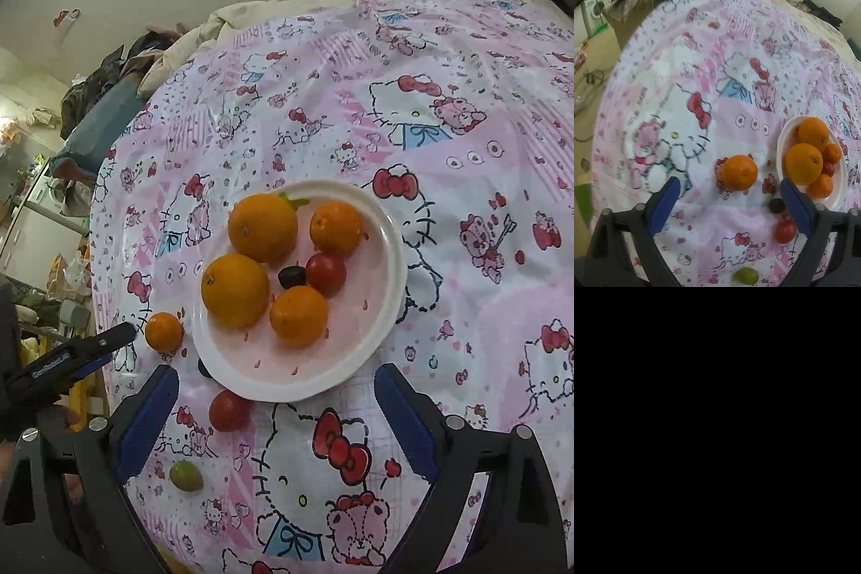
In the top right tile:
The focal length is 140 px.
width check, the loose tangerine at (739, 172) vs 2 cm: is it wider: yes
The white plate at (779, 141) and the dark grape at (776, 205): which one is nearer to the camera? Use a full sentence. Of the white plate at (779, 141) and the dark grape at (776, 205), the shallower in depth is the dark grape.
